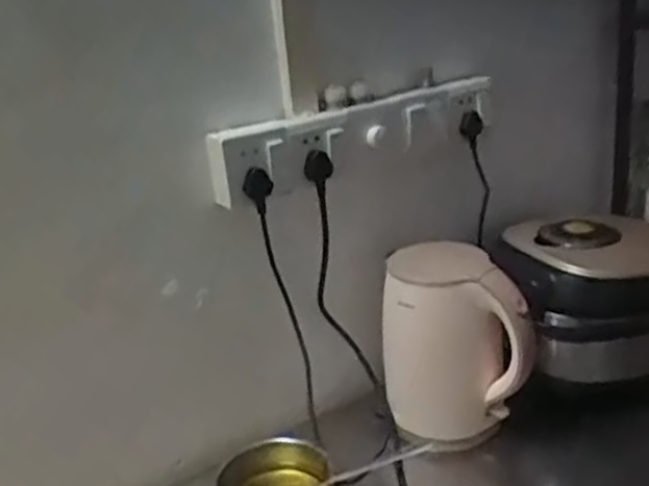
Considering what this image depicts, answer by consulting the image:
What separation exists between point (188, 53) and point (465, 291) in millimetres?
418

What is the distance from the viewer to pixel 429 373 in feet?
2.948

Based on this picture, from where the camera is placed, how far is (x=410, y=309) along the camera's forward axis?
0.870m

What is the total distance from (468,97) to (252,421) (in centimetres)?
51.5

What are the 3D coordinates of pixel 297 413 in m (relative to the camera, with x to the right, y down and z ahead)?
(-0.036, 0.225, 0.957)

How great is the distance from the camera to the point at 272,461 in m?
0.884

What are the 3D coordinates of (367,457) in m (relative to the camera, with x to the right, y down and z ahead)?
(0.058, 0.291, 0.985)

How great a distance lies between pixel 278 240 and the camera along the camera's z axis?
0.870m

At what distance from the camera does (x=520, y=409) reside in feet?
2.982

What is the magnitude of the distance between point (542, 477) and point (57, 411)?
60.4cm

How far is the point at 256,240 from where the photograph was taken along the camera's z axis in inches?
34.05

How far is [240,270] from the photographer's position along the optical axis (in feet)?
2.926

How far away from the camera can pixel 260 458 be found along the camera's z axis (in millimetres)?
883

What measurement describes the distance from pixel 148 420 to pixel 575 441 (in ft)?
1.773

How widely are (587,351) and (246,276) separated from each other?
430mm

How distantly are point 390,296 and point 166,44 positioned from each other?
391 mm

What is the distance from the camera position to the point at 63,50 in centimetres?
79.7

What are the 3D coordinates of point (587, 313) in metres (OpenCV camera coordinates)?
(0.332, 0.090, 0.916)
